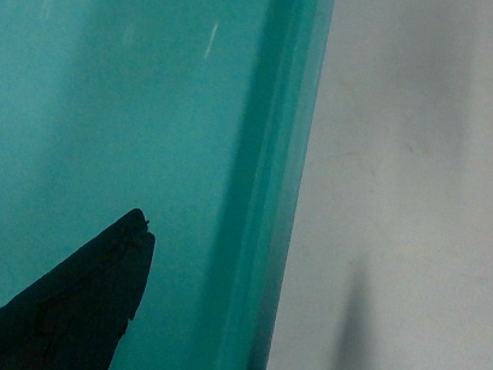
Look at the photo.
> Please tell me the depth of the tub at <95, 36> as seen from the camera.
21 cm
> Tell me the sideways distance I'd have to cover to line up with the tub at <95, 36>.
10 cm to the left
